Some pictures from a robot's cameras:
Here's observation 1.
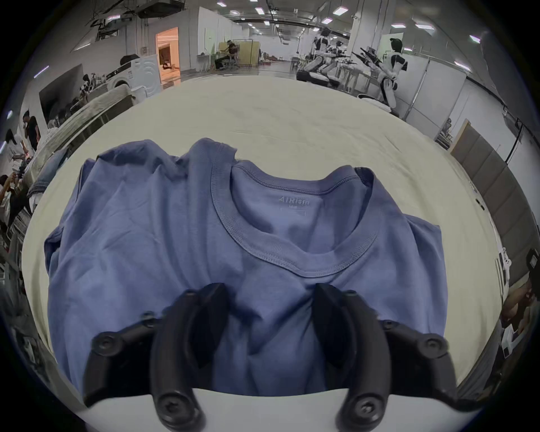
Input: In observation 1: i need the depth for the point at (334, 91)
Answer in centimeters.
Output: 59.0
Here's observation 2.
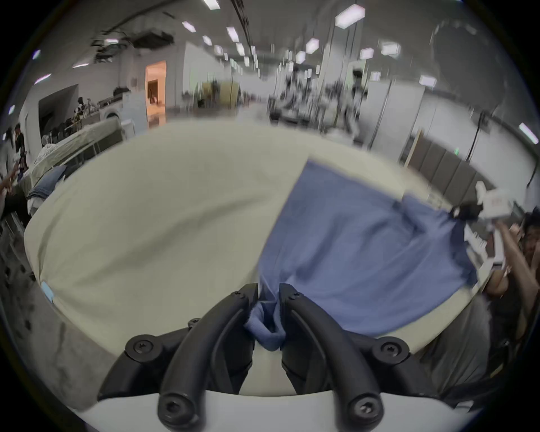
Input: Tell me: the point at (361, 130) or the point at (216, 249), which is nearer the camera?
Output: point at (216, 249)
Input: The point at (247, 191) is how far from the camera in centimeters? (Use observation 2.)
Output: 37.8
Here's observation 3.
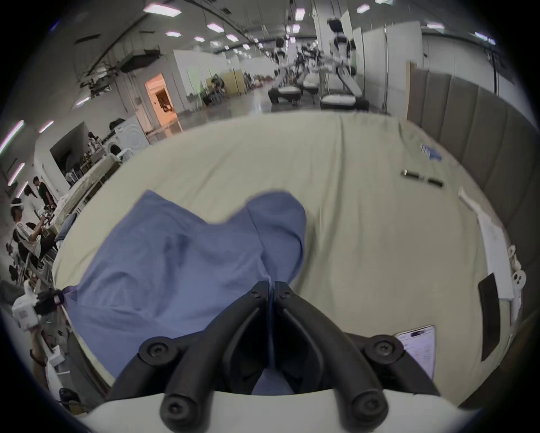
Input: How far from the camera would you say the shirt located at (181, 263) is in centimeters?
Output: 19.4
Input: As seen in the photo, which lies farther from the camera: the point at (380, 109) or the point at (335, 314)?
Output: point at (380, 109)
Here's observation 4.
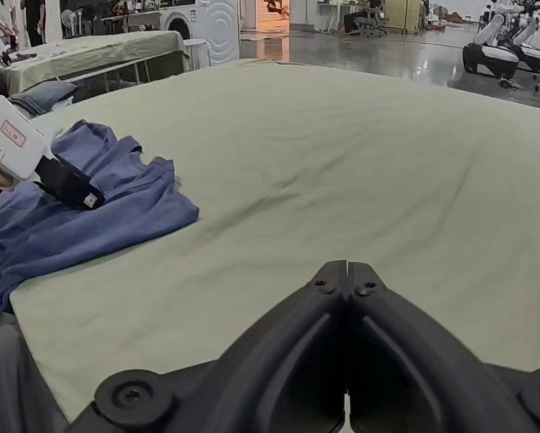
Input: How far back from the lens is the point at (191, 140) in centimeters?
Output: 59.6
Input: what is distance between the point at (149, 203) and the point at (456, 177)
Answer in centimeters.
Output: 45.3
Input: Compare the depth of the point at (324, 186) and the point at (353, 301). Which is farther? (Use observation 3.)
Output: point at (324, 186)
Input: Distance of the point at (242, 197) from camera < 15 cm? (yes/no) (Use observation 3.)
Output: No
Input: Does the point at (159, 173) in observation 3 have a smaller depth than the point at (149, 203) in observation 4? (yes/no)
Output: No
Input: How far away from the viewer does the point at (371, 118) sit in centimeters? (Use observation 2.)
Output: 285.8
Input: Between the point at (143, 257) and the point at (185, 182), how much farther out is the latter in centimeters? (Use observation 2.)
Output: 17.0
